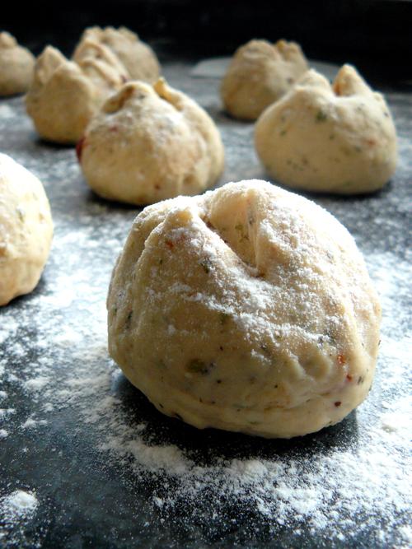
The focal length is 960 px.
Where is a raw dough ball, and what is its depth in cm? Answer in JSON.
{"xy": [245, 312], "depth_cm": 23.8}
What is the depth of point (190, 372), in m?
0.239
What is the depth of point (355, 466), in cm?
24.2
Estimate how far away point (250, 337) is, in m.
0.236
